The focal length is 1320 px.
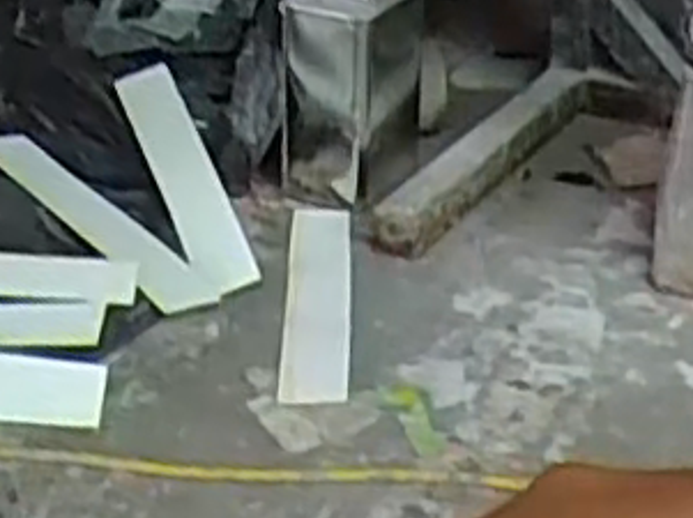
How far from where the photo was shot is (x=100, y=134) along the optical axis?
149.9 centimetres

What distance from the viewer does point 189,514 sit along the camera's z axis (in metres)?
1.046

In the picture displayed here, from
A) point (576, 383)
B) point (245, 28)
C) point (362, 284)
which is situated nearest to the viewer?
point (576, 383)

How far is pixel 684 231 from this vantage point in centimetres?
130.6

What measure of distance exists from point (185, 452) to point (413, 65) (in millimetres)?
701

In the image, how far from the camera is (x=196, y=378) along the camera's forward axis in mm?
1211

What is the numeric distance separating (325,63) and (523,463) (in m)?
0.607

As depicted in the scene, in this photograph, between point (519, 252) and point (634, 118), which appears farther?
point (634, 118)

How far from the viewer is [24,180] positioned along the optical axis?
4.698 ft

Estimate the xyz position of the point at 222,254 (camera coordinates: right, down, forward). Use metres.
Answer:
(-0.125, -0.005, 1.347)

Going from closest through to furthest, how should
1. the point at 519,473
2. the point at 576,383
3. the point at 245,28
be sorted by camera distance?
the point at 519,473
the point at 576,383
the point at 245,28

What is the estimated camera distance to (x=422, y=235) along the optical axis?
1408mm

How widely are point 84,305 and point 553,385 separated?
0.437 meters

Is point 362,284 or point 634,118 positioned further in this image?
point 634,118

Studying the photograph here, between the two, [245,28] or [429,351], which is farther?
[245,28]

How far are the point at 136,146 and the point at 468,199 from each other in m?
0.376

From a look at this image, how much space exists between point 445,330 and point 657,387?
21.3cm

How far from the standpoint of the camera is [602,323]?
127.5cm

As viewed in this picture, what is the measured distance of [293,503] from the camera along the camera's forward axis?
1046mm

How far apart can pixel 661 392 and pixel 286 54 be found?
0.574m

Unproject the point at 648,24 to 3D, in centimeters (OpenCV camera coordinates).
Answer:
(39.6, -30.8, 170.7)

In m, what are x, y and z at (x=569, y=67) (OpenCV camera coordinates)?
(0.295, -0.252, 1.727)

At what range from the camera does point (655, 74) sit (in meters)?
1.696
